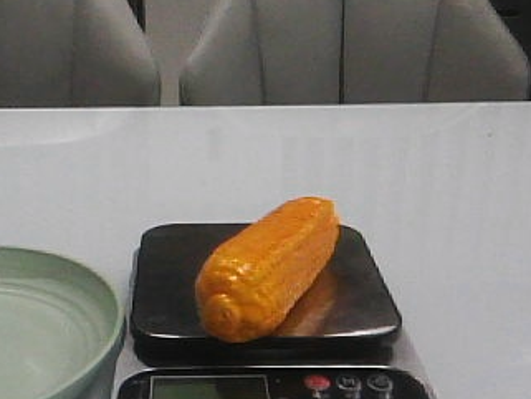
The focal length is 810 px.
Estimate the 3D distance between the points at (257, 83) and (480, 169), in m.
0.506
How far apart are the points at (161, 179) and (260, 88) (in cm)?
50.9
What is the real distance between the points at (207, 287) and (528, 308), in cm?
23.8
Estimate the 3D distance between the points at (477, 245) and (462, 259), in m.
0.028
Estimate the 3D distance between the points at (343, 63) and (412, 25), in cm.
11.2
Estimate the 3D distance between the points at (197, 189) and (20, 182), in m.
0.158
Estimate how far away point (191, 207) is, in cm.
67.2
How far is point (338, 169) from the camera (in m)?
0.752
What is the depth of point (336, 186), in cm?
70.9
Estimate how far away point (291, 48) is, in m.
1.202
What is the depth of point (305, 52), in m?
1.208
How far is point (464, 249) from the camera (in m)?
0.583
